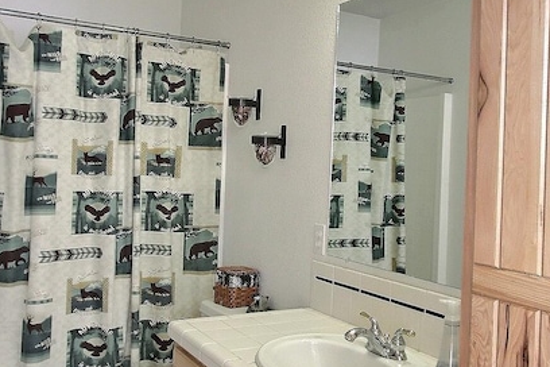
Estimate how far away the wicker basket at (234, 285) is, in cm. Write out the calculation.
Edges: (213, 287), (260, 287)
Real size ≈ 20.6 cm
Size in pixels = 260 - 213 = 47 px
Focal length ≈ 610 px
Depth = focal length * real size / size in pixels = 610 * 20.6 / 47 = 267.4 cm
